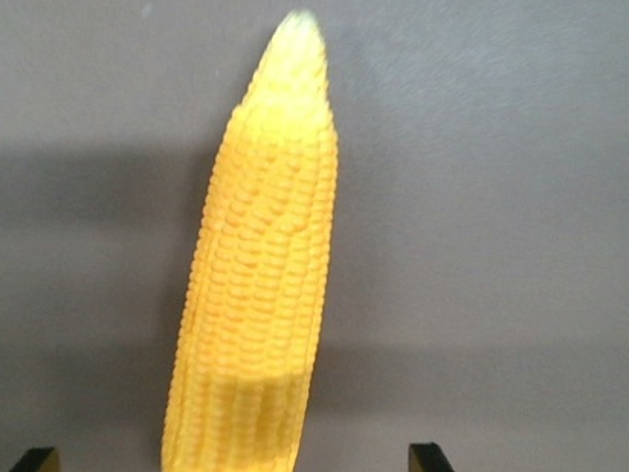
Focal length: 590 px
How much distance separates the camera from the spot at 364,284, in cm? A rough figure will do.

23 cm

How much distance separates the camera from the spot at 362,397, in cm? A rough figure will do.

24 cm

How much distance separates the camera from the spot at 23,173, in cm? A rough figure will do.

21 cm

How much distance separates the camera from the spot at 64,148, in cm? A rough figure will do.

21 cm

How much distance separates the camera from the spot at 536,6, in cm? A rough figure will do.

21 cm

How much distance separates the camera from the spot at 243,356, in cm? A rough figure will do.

19 cm

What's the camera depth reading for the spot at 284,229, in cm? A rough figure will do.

18 cm

